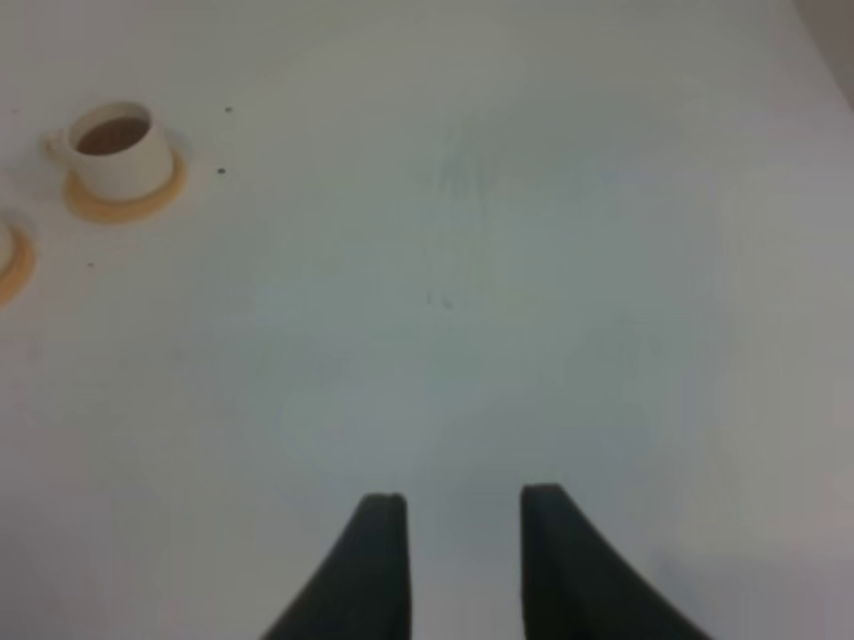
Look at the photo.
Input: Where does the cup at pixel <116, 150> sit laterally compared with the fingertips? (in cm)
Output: About 19.2 cm left.
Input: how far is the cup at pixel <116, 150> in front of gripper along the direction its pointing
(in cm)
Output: Roughly 40.2 cm ahead of the tips.
